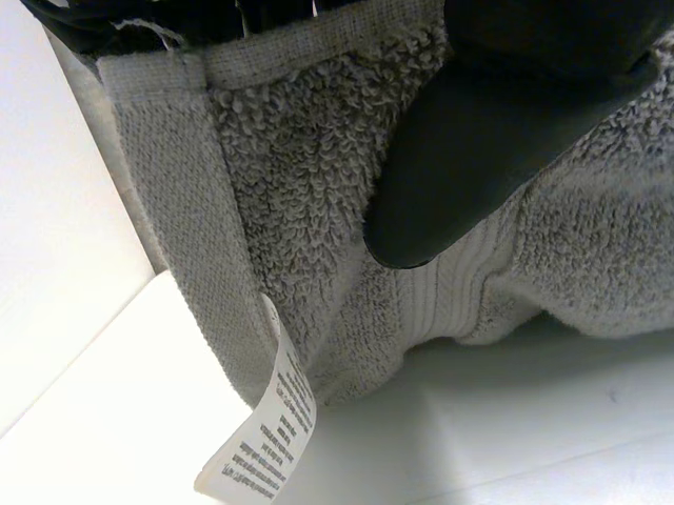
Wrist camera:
### Of the spot at column 56, row 401 and the spot at column 401, row 481, which is a longer way from the camera? Return JSON.
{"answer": "spot at column 56, row 401"}

### Identify whichever of the spot at column 184, row 421 and the spot at column 133, row 355 lies farther from the camera. Return JSON.
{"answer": "spot at column 133, row 355"}

### What's the straight distance from the spot at column 133, row 355 over to the spot at column 184, row 421 (mm)? Return JSON.
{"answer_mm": 162}

### Depth to the spot at column 31, row 237, please. In mm, please. Return JSON.
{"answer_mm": 427}

### In this image, is the spot at column 44, row 366 over 600 millimetres away from the camera? Return JSON.
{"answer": false}

